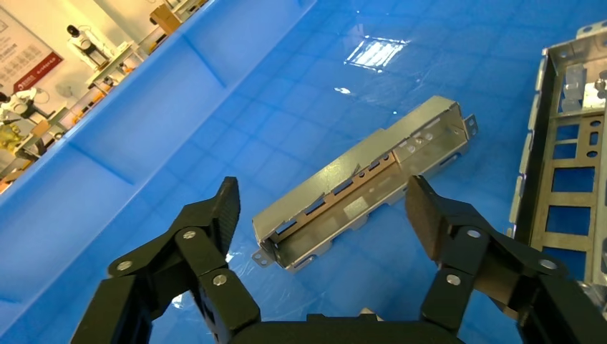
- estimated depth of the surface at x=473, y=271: 3.6in.
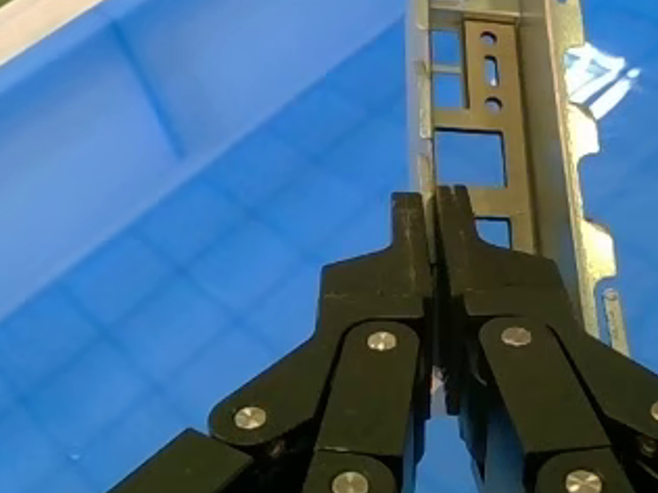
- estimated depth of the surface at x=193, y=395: 10.7in.
